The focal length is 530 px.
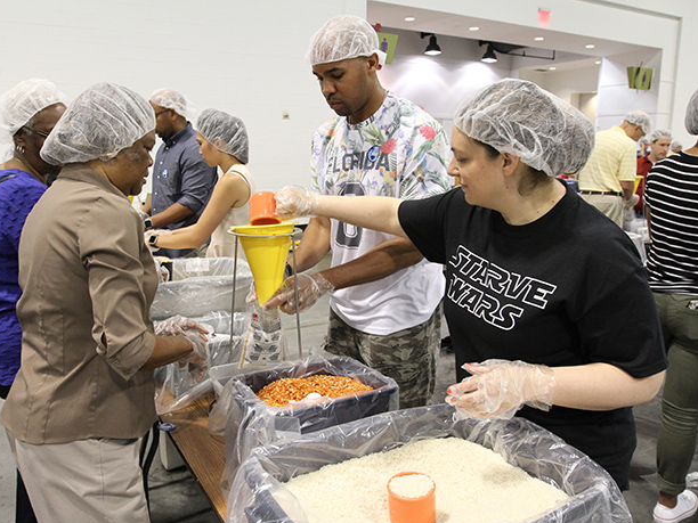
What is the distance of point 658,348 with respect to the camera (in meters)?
0.98

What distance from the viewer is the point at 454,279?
4.01 ft

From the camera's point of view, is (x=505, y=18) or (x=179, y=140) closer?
(x=179, y=140)

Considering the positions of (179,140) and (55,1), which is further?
(55,1)

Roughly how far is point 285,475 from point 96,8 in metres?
5.75

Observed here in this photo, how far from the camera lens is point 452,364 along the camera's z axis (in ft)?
12.7

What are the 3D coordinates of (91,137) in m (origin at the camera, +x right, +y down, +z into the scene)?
(-0.59, -0.29, 1.20)

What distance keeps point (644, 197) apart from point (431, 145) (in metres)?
1.14

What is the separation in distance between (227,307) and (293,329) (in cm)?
232

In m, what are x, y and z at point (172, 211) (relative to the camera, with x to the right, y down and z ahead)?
(-1.01, -0.29, 2.99)

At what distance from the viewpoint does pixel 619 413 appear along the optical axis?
1.10 m

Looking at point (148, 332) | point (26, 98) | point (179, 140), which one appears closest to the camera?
point (148, 332)

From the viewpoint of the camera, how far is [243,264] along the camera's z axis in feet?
7.96

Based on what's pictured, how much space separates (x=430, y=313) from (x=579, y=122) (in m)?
0.80

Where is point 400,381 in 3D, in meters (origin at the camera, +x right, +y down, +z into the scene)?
(0.16, 0.38, 1.68)

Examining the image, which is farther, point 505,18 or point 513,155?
point 505,18

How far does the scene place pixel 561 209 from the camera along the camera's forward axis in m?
1.06

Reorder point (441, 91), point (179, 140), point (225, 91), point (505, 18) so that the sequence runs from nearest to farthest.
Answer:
point (179, 140) < point (225, 91) < point (505, 18) < point (441, 91)

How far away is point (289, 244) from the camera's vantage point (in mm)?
1338

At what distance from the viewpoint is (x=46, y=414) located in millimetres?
1175

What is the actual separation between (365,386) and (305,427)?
24cm

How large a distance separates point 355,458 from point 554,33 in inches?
379

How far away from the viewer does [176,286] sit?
2081mm
